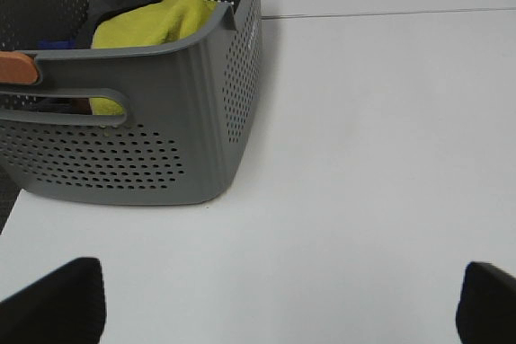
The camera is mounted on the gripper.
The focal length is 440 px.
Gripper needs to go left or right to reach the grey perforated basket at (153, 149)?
Left.
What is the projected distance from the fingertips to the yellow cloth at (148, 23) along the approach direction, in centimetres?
37.1 centimetres forward.
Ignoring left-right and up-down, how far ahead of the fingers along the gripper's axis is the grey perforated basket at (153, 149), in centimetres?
About 25.8 centimetres along the axis.
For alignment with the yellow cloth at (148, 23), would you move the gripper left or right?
I'd say left.
